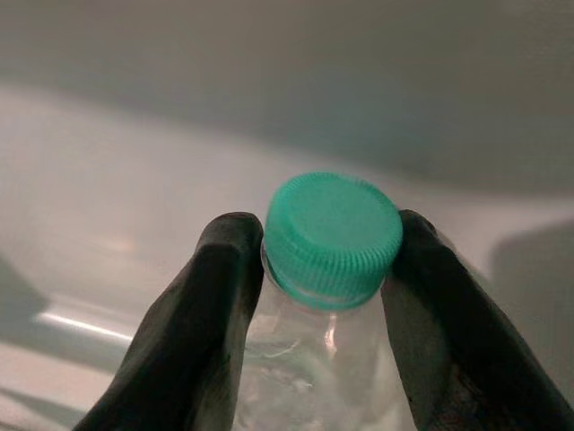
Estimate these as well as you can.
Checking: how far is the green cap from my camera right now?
roughly 3.1 in
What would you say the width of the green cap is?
roughly 1.2 in
